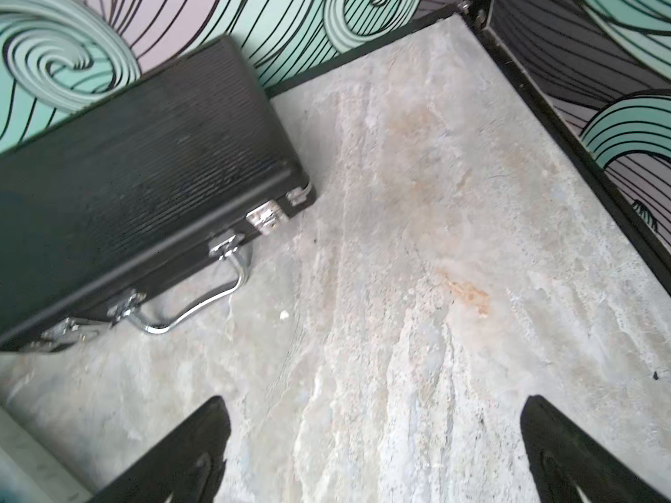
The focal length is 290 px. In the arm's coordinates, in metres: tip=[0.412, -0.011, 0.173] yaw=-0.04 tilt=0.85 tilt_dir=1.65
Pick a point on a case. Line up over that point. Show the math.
Case: at (128, 193)
Going straight down, the gripper lands at: (397, 388)
Offset right in the picture ≈ -0.244 m
Offset up in the picture ≈ 0.154 m
Picture right, in the arm's axes = (cos(yaw), sin(yaw)) = (cos(-0.04), sin(-0.04)) = (0.999, -0.040)
Picture up, in the arm's axes = (-sin(yaw), cos(yaw)) = (0.040, 0.999)
Move = offset right * picture right + offset up * picture up = -0.244 * (0.999, -0.040) + 0.154 * (0.040, 0.999) = (-0.238, 0.164) m
New position = tip + move = (0.412, -0.011) + (-0.238, 0.164) = (0.174, 0.153) m
Length of the move = sqrt((-0.238)^2 + 0.164^2) = 0.289 m
Lined up before moving (within 0.02 m)? 0.289 >= 0.02, so no
